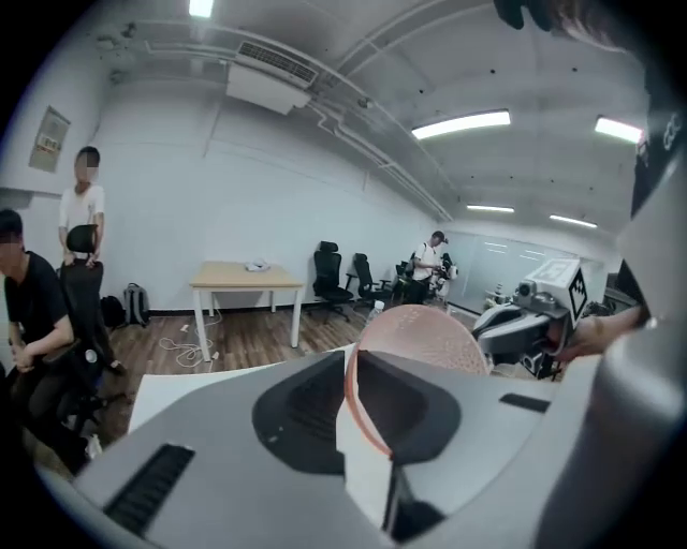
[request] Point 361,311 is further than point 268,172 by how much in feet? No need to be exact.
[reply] 4 feet
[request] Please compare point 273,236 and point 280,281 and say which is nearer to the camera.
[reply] Point 280,281
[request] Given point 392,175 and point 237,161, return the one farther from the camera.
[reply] Point 392,175
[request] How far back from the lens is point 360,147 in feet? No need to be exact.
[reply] 7 feet
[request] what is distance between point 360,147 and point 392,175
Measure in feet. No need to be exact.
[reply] 3 feet
